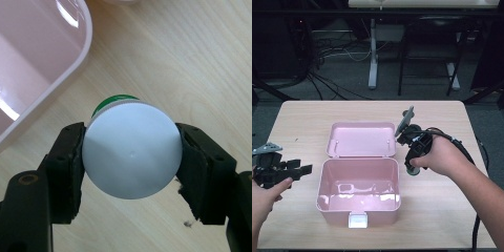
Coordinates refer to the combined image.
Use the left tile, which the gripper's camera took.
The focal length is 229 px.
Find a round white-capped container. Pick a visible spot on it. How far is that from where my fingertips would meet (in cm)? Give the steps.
Where the fingertips would meet: at (126, 139), depth ≈ 11.2 cm
Round white-capped container: at (131, 149), depth ≈ 8.1 cm
Forward = object depth - fingertip depth = 8.1 - 11.2 = -3.1 cm
Right of the fingertips ≈ -0.1 cm
Down from the fingertips ≈ 0.2 cm
Straight-line distance = sqrt(forward^2 + right^2 + down^2) = sqrt((-3.1)^2 + (-0.1)^2 + 0.2^2) = 3.1 cm
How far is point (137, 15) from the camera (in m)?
0.237
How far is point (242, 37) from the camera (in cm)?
24.7
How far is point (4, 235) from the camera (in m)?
0.048
